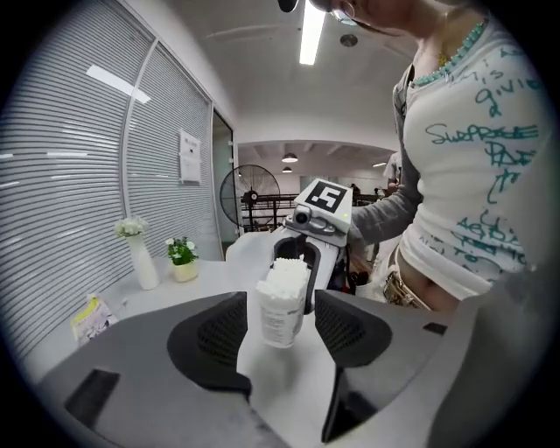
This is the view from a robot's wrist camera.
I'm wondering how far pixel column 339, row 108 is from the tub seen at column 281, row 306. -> Roughly 350 cm
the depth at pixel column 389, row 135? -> Roughly 222 cm
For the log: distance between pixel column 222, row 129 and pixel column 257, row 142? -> Roughly 76 cm
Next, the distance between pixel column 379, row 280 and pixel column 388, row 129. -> Roughly 390 cm
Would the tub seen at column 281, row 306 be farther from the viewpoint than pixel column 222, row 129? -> No
